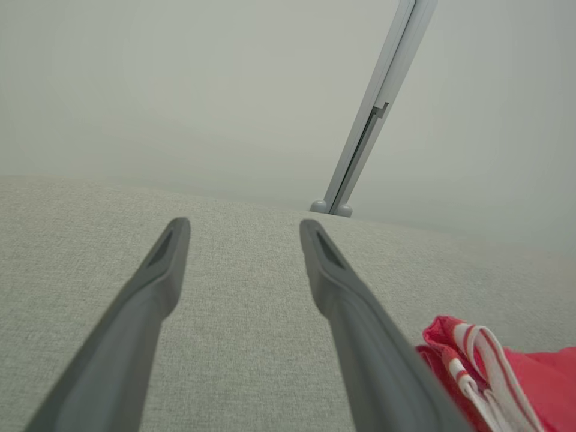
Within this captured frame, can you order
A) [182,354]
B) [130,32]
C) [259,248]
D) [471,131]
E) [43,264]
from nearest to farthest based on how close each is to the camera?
[182,354] → [43,264] → [259,248] → [130,32] → [471,131]

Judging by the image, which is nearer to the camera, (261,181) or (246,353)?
(246,353)

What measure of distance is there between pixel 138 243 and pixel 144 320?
25.3 centimetres

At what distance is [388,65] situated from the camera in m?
0.624

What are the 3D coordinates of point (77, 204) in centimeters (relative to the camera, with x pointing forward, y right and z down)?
(32.5, -25.2, -1.4)

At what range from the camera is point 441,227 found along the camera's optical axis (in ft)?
2.873

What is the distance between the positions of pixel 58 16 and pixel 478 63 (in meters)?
0.858

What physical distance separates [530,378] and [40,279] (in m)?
0.403

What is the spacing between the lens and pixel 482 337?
226 millimetres

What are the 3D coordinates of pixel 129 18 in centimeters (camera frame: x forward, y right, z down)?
(51.3, -30.1, -38.0)

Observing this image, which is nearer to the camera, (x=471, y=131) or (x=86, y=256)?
(x=86, y=256)

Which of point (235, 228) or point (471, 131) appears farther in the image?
point (471, 131)

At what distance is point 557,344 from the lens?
1.068 ft

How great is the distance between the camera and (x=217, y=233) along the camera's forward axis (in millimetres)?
341

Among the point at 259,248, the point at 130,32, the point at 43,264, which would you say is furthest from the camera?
the point at 130,32

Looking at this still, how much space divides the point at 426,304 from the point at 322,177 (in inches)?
18.66

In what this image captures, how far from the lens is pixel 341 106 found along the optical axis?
2.159 ft

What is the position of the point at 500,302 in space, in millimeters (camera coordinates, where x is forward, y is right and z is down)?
(364, 245, 100)

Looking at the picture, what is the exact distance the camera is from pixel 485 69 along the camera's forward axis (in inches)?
25.72

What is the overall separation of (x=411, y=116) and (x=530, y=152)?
34.5cm

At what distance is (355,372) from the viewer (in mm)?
67

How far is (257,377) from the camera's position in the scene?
0.682 ft

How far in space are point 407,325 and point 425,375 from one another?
25.3 cm
